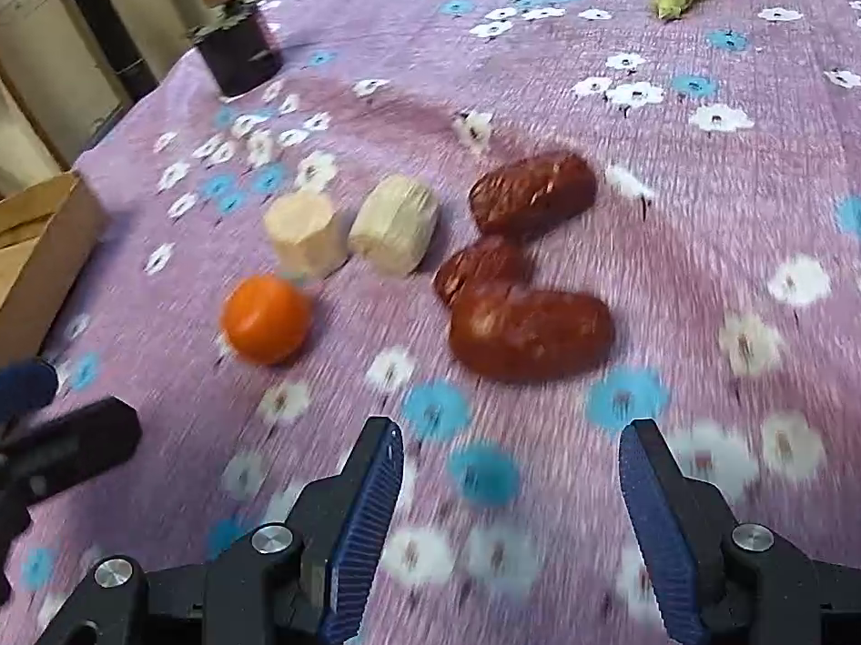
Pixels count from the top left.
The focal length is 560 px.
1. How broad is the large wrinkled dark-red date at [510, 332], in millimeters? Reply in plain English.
Width-wise, the large wrinkled dark-red date at [510, 332] comes in at 26 mm.
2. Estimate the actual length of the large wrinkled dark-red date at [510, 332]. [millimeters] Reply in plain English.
Taking its longest dimension, the large wrinkled dark-red date at [510, 332] measures about 46 mm.
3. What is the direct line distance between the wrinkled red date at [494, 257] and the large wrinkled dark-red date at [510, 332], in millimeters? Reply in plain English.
Measured in 3D, the distance from the wrinkled red date at [494, 257] to the large wrinkled dark-red date at [510, 332] is 35 mm.
